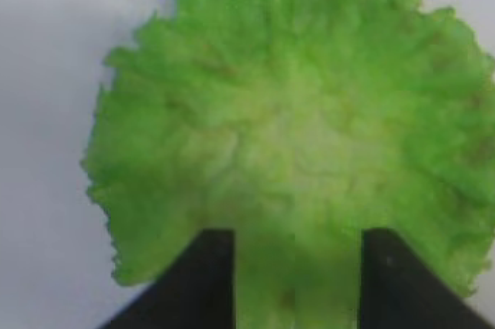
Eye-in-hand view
Right now, the lettuce is 8.0 centimeters from the gripper tips.
